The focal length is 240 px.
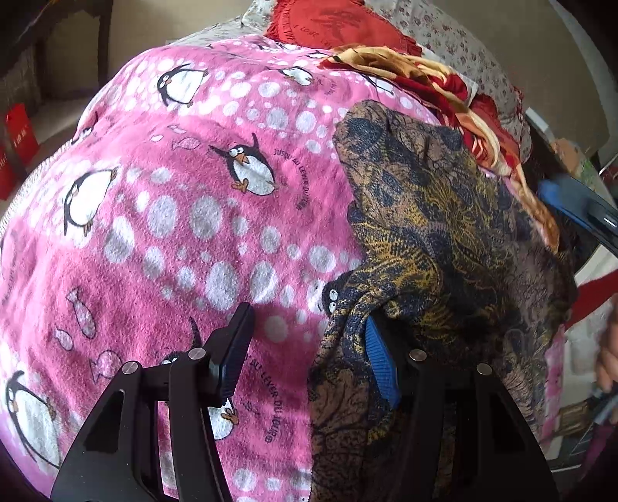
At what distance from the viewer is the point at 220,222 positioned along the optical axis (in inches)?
4.77

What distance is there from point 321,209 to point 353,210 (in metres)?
0.022

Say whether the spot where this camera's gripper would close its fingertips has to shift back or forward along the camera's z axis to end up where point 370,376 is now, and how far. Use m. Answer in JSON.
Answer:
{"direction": "back", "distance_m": 0.029}

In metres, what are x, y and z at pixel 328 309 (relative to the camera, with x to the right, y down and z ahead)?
(0.013, 0.033, 0.135)

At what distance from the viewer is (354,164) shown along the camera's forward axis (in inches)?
5.55

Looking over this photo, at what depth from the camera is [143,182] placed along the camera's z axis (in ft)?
0.347

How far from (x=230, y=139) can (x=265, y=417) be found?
17.3cm

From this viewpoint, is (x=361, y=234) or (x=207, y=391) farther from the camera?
(x=361, y=234)

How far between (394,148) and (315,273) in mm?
98

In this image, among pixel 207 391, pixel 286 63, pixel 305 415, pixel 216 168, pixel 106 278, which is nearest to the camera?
pixel 207 391

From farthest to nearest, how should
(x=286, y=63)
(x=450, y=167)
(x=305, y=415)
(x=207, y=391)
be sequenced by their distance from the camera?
(x=286, y=63), (x=450, y=167), (x=305, y=415), (x=207, y=391)

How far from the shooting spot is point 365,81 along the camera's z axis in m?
0.221

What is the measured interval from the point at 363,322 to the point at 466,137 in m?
0.343

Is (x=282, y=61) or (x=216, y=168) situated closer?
(x=216, y=168)

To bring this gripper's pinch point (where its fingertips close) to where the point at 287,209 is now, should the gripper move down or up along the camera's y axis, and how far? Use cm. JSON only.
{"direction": "up", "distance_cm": 6.1}

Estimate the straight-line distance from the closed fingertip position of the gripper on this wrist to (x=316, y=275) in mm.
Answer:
24

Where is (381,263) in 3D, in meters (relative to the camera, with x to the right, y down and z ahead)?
(0.040, 0.006, 0.121)

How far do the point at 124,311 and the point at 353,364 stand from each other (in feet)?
0.374

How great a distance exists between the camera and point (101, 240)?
8.7cm

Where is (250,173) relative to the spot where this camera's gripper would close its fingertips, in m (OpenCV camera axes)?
(-0.035, -0.084, 0.011)

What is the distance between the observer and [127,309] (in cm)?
8.7

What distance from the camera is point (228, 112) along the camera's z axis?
15.6 cm

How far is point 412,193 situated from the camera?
0.128 m

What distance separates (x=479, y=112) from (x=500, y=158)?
1.934 ft

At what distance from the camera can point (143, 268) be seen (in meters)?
0.095

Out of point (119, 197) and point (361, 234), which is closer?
point (119, 197)

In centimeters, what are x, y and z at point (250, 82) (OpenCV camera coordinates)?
(-4.8, -14.7, 16.5)
